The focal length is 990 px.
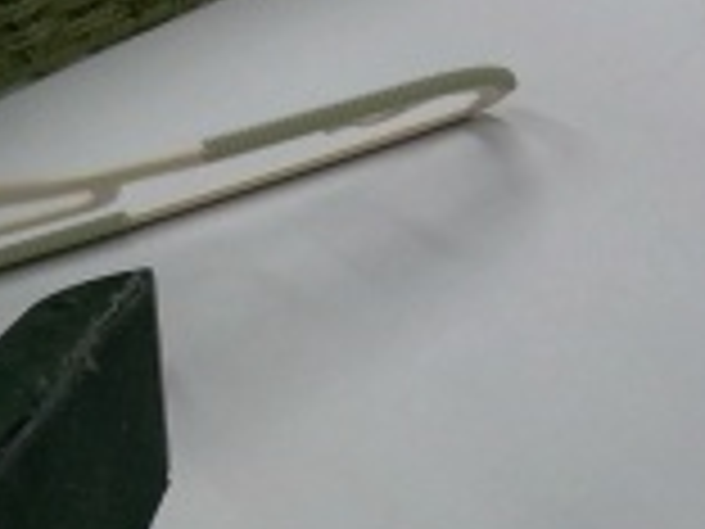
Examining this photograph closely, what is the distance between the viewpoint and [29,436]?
7.3cm

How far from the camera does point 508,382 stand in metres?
0.258

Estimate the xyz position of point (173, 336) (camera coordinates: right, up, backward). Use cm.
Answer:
(-5.1, -2.1, -28.9)

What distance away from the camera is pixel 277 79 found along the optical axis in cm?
38.7

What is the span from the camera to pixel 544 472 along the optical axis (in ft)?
0.772

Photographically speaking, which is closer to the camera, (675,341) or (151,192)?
(675,341)

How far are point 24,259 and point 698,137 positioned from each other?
22.5 cm

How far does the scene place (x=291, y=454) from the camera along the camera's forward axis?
25.1 cm

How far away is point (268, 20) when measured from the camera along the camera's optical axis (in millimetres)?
423

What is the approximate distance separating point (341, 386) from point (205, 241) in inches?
3.13

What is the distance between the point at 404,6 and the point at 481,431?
228mm

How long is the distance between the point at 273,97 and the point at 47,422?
0.310 meters

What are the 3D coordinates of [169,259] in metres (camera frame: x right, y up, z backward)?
(-0.057, 0.001, -0.314)

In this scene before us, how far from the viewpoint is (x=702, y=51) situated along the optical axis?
362 millimetres

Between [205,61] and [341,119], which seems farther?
[205,61]

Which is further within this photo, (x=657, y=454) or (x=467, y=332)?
(x=467, y=332)

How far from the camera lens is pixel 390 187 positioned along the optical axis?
326mm
